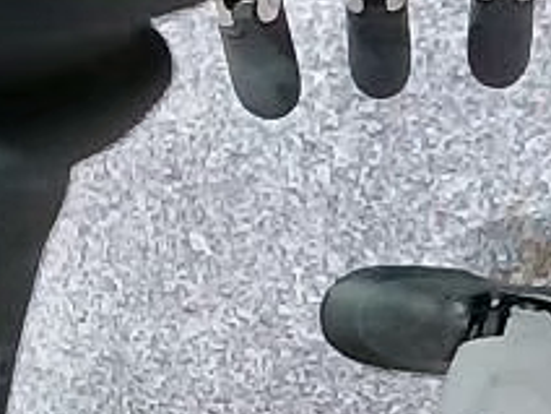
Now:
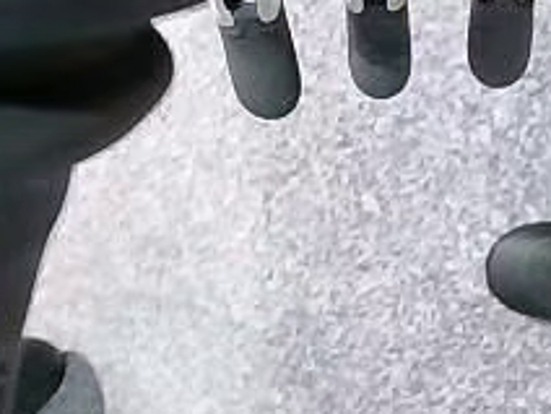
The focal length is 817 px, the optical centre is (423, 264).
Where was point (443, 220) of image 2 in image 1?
[278, 261]
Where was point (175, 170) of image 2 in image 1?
out of view
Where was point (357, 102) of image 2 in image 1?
[187, 134]
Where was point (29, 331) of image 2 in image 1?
out of view
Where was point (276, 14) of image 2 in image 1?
on the gripper
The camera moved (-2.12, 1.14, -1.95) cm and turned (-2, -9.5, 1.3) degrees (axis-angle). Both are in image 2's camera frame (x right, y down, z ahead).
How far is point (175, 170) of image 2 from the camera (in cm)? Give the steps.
Same point in image 1: out of view, so can't triangulate
Estimated depth ≈ 64.5 cm
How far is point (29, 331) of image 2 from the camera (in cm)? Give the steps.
Same point in image 1: out of view, so can't triangulate
Estimated depth ≈ 68.8 cm
